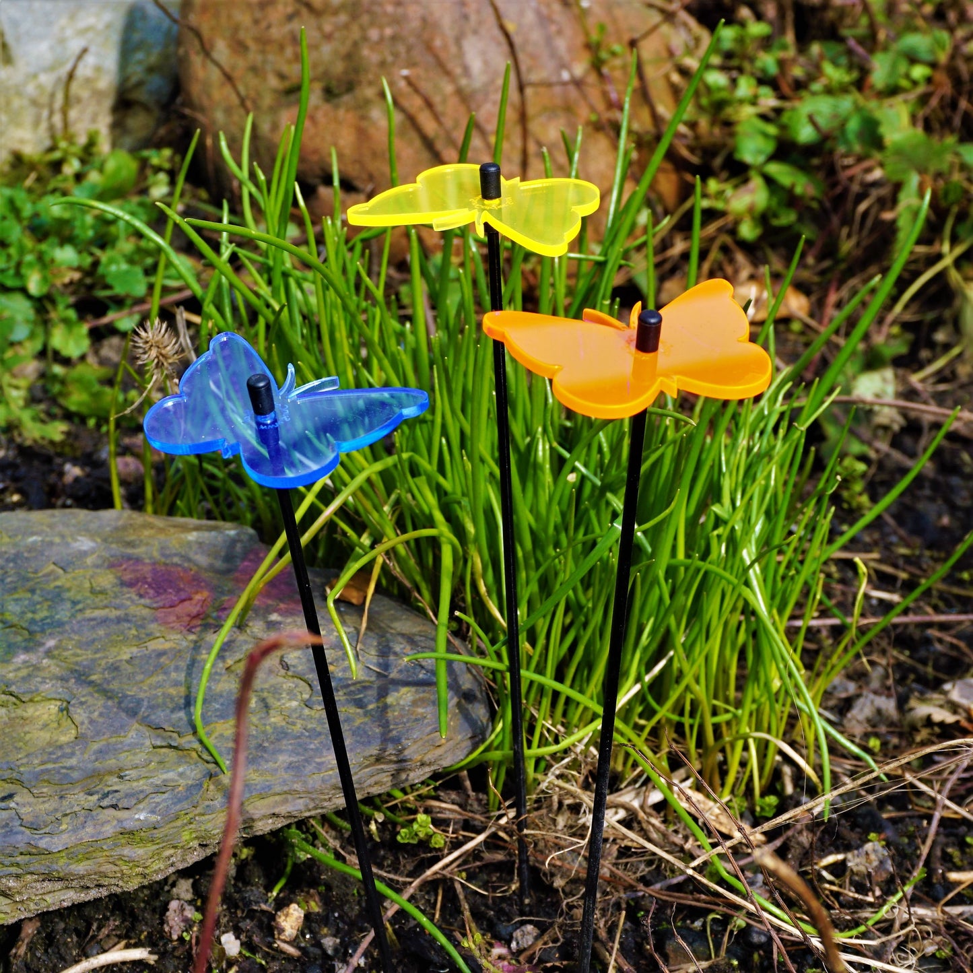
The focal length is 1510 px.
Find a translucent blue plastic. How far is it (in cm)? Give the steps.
Position in the image: (280, 433)
Edges: (150, 410), (420, 413)
Size in the image = sqrt((420 - 150)^2 + (413 - 410)^2) = 270 px
Physical size: about 9.5 cm
Distance from the camera = focal length * physical size / size in the image = 1510 * 9.5 / 270 = 53.1 cm
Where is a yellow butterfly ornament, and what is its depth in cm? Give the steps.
Position in the image: (534, 233)
Edges: (487, 163), (522, 910)
Size in the image = sqrt((522 - 487)^2 + (910 - 163)^2) = 748 px
Physical size: about 27.9 cm
Distance from the camera = focal length * physical size / size in the image = 1510 * 27.9 / 748 = 56.3 cm
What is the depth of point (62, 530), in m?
0.78
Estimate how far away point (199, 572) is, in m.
0.76
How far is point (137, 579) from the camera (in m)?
0.75
